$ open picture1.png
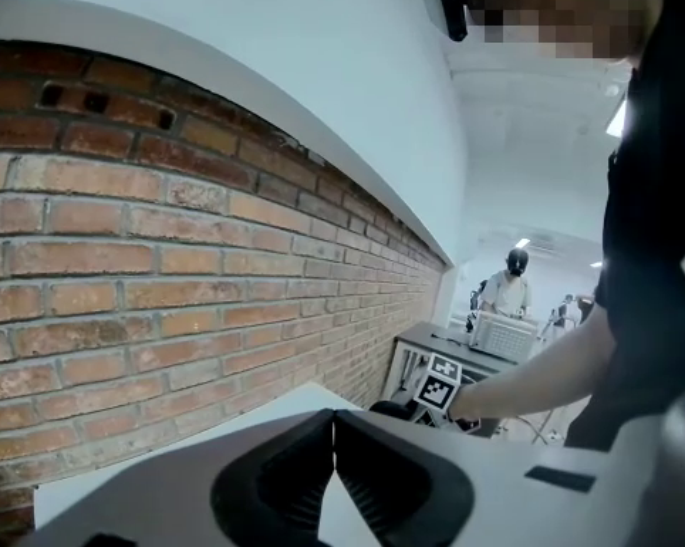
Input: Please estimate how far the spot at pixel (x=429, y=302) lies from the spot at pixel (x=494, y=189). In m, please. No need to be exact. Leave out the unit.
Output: 1.8
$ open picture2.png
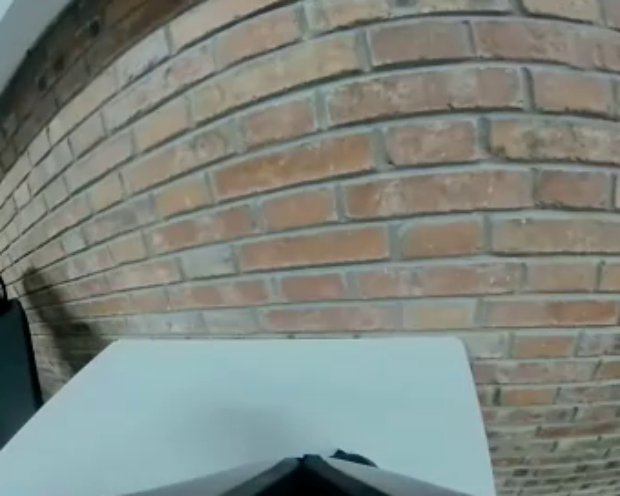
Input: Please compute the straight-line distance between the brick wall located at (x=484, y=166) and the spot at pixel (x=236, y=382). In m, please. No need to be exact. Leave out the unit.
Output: 0.5
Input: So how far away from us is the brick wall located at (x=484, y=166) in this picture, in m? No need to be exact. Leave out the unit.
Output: 0.3
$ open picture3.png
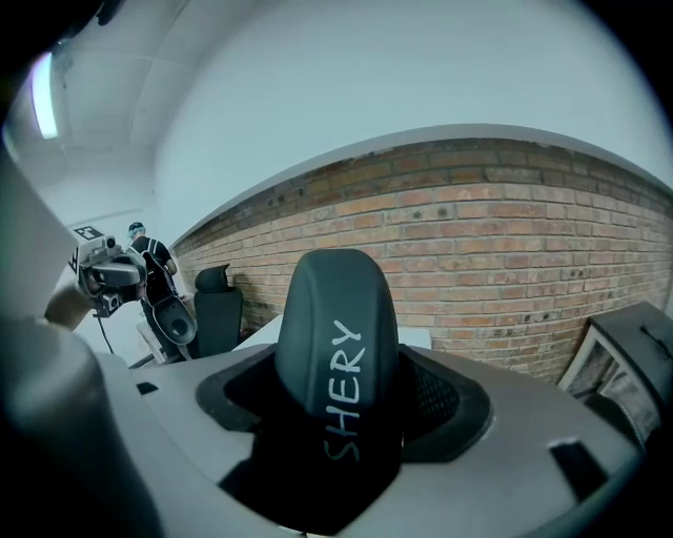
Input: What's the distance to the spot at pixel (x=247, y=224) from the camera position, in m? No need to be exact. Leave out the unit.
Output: 0.8
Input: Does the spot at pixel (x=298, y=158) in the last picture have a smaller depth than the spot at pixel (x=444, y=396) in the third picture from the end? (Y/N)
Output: N
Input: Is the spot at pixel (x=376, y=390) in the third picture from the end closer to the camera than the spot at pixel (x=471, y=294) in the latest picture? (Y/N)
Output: N
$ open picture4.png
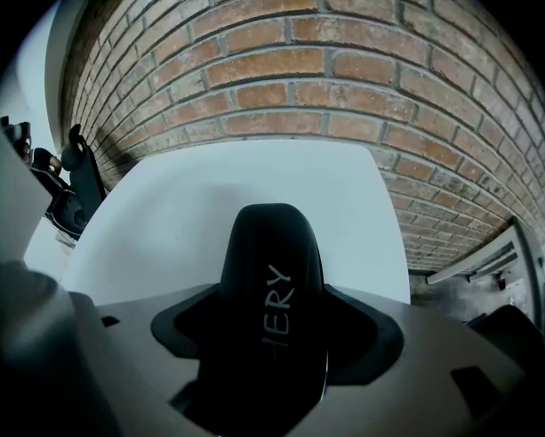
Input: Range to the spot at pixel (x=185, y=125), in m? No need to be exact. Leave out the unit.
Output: 0.3
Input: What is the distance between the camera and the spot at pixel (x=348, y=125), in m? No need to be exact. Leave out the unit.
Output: 0.2
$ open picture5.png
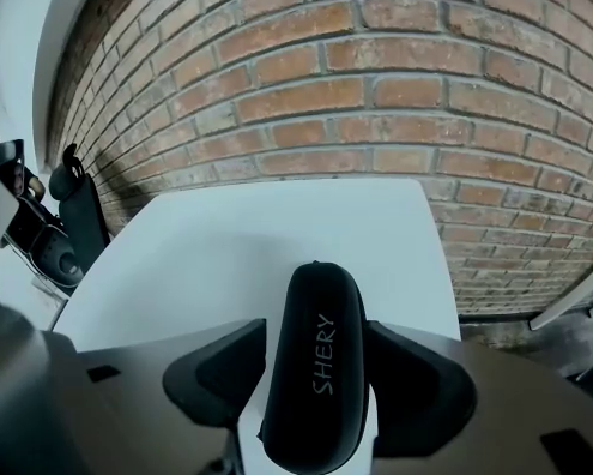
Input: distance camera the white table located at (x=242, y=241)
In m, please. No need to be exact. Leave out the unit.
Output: 0.3
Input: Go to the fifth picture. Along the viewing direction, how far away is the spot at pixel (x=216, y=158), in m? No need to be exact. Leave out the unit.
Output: 0.4
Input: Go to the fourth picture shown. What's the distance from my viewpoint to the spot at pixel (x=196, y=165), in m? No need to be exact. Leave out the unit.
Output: 0.3
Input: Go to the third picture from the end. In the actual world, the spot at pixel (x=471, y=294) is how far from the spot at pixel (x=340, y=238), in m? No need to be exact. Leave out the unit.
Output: 0.6
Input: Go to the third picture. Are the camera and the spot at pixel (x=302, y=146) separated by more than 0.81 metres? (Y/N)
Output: N
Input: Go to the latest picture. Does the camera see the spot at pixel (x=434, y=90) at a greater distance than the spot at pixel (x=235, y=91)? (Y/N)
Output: N
